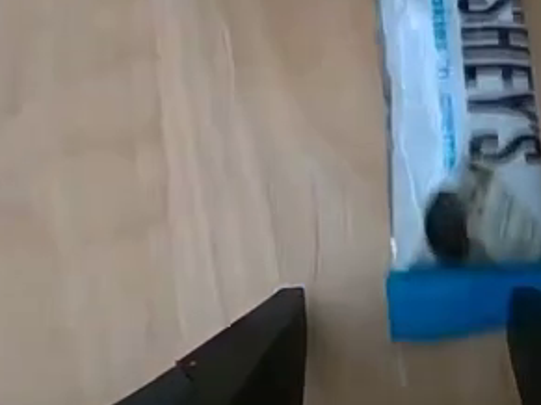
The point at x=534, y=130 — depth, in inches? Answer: About 4.0 inches
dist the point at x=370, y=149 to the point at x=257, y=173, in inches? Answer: About 0.9 inches
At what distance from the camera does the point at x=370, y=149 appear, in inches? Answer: About 4.6 inches
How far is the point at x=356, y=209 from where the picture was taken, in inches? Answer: About 4.5 inches
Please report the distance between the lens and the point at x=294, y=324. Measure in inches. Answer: About 3.6 inches
